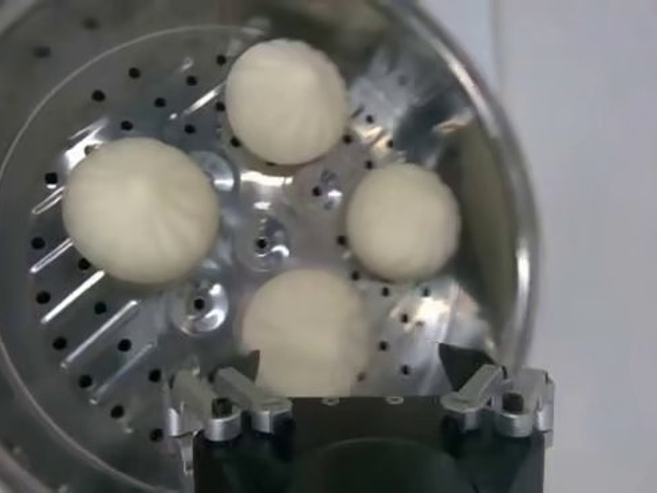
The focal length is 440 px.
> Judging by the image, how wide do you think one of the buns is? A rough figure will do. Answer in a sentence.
Side to side, the width of one of the buns is about 7 centimeters.
